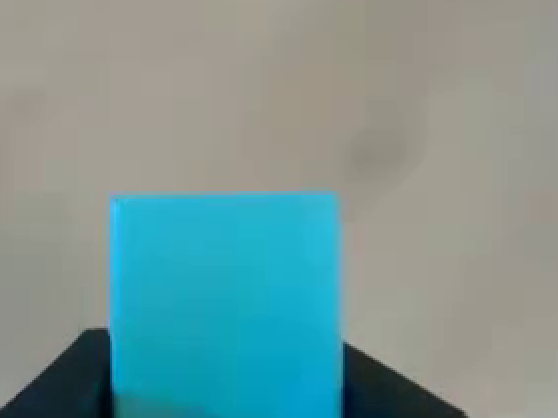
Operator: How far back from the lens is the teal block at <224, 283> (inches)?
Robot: Roughly 3.3 inches.
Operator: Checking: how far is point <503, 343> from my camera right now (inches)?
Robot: Roughly 9.4 inches.
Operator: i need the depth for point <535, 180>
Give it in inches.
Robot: Roughly 9.8 inches.
